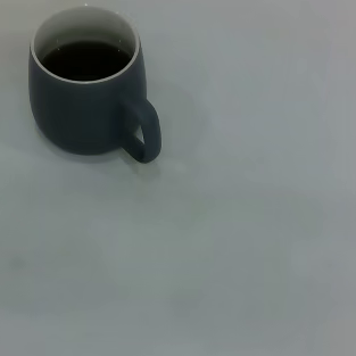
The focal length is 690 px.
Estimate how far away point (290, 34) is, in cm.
65.2
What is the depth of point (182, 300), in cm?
51.2
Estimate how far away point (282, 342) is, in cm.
49.9
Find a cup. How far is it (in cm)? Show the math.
Position in the image: (77, 109)
Edges: (70, 9), (104, 153)
Size in the image = √((104 − 70)² + (153 − 9)²) = 148 px
Actual size ≈ 11.4 cm
Depth = focal length × actual size / size in the image = 690 × 11.4 / 148 = 53.1 cm
